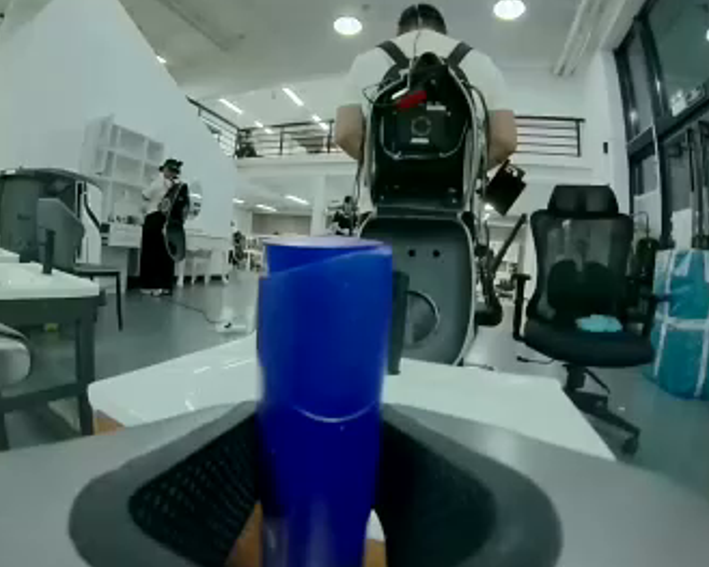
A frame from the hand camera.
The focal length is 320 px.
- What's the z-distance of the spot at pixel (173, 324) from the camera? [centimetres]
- 228.4 centimetres.
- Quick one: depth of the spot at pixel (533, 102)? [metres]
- 5.185 metres.
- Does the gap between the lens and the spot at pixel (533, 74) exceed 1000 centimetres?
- No.
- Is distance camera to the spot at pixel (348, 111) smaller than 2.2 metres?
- Yes.
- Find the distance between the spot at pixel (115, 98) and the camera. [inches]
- 103.3 inches.
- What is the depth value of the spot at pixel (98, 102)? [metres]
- 2.422 metres.
